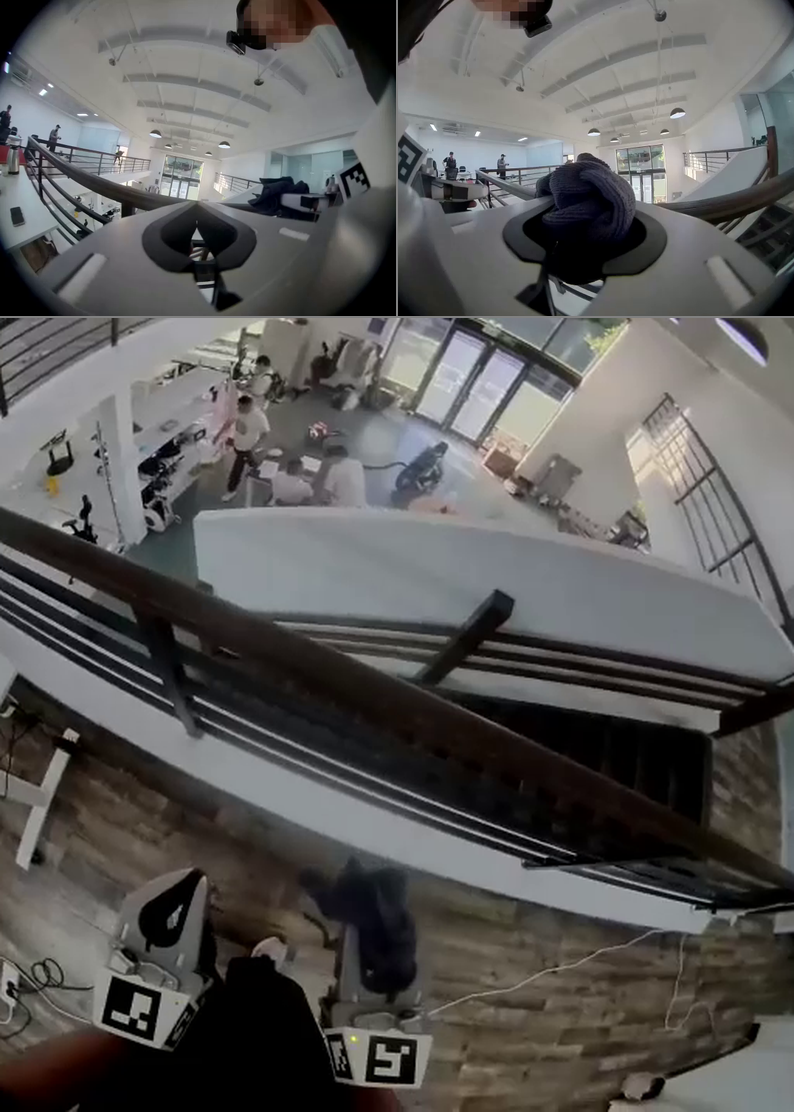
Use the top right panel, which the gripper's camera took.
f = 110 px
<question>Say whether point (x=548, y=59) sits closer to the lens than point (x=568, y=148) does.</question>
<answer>yes</answer>
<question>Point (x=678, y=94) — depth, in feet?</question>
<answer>The camera is 10.7 ft from point (x=678, y=94).</answer>
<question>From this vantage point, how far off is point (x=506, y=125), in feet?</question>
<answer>Point (x=506, y=125) sits about 7.5 ft away.</answer>
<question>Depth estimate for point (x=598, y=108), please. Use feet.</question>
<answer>It's about 14.5 ft away.</answer>
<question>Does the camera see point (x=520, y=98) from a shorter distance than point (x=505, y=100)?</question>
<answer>no</answer>
